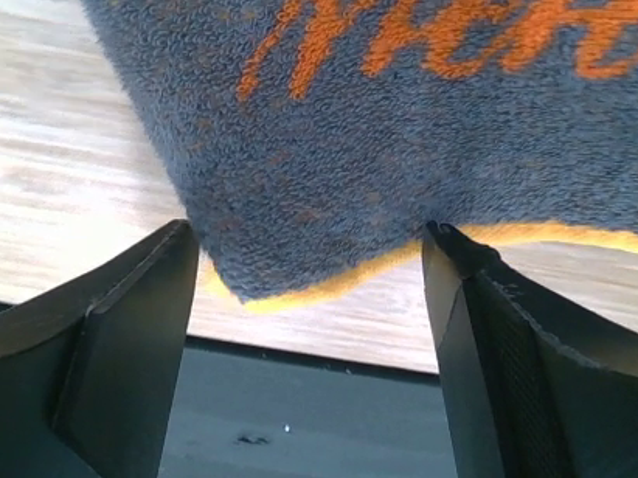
Align with the towel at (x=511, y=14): left or right?
Answer:
Right
Along the gripper's pointing direction, how far is the fingertip plane from the towel?
Answer:
1.9cm
